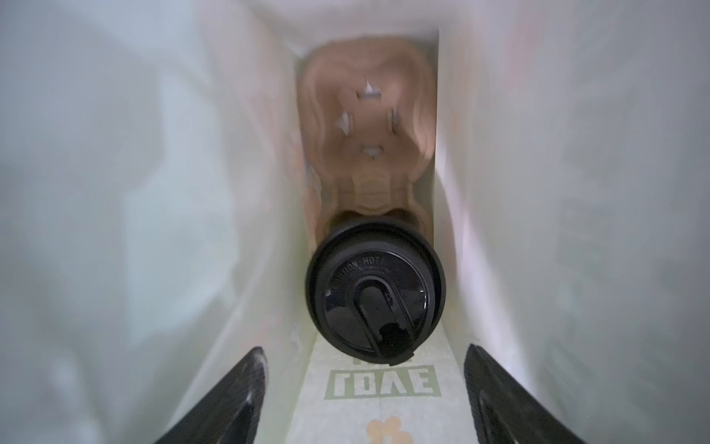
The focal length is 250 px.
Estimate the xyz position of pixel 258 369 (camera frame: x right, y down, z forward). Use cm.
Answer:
(-3.5, 4.5, 8.0)

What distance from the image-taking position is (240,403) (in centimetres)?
6.6

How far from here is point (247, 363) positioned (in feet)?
0.246

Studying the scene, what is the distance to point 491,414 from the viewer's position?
2.57 inches

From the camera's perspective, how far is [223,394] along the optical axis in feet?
0.202

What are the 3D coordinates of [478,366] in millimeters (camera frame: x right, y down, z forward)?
(33, 41, 74)

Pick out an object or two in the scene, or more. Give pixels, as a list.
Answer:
- brown pulp carrier [369,115]
- bagged cup [378,292]
- paper bag [115,230]

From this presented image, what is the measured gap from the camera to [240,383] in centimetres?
6.9

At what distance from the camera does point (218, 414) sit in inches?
2.28

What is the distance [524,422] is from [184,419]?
7.2 centimetres

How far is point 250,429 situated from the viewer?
2.94 inches

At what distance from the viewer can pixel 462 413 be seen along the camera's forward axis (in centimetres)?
7.9
